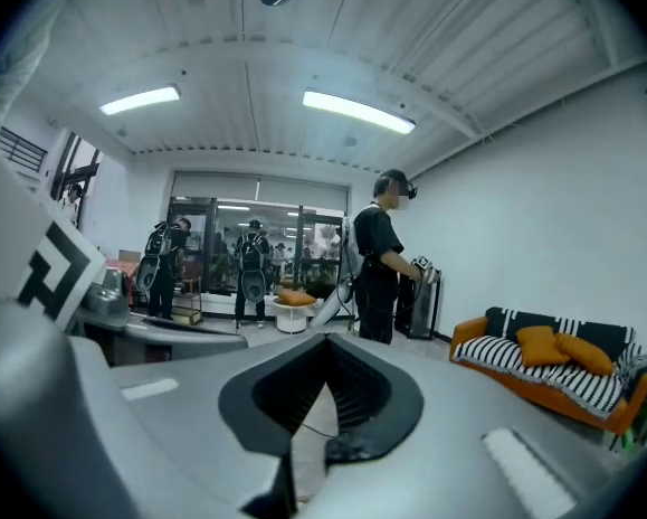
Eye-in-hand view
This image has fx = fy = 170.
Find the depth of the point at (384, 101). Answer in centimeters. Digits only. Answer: 131
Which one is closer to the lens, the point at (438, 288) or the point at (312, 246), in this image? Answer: point at (438, 288)
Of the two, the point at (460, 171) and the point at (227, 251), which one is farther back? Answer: point at (227, 251)
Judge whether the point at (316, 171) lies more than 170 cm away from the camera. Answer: yes
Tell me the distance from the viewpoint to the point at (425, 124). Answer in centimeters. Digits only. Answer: 153
